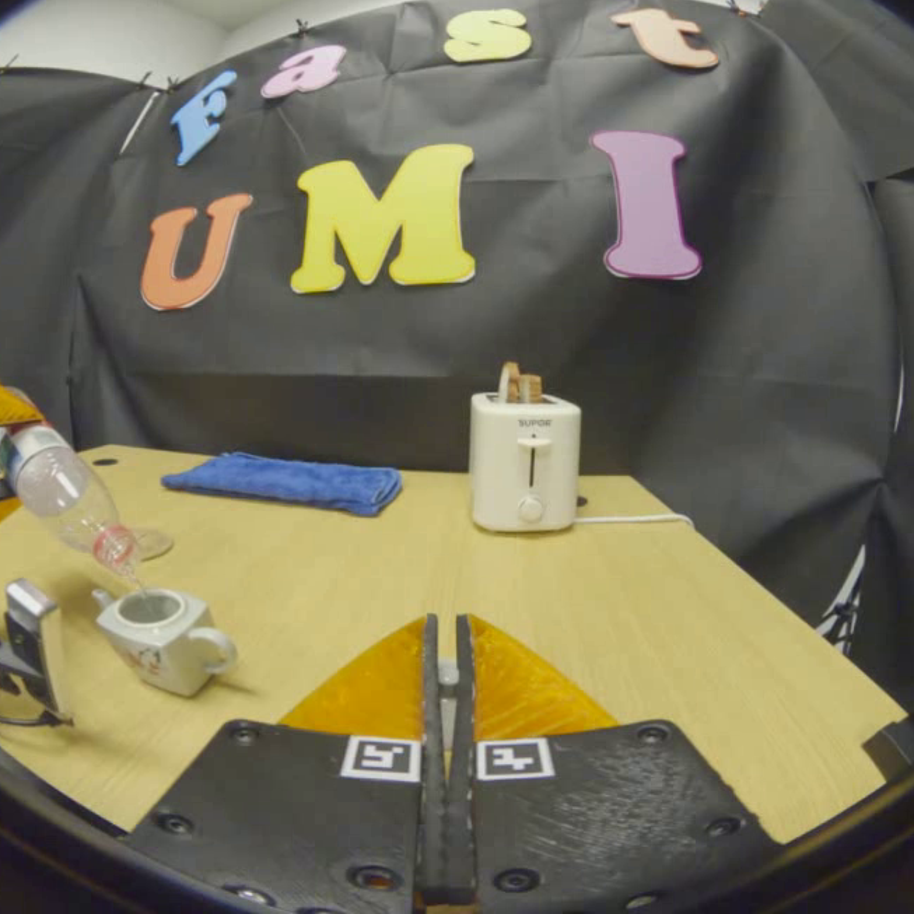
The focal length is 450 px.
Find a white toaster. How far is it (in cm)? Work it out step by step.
Position in the image: (526, 461)
Endpoints: (469, 459), (577, 462)
Size in the image = √((577 − 469)² + (462 − 459)²) = 108 px
Real size ≈ 12.5 cm
Depth = focal length × real size ÷ size in the image = 450 × 12.5 ÷ 108 = 52.1 cm
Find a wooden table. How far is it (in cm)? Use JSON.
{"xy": [673, 634], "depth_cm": 26.9}
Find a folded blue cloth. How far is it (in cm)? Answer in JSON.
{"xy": [289, 483], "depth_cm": 60.9}
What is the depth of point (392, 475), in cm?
70.8
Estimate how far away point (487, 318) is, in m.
0.707
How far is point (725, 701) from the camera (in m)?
0.180
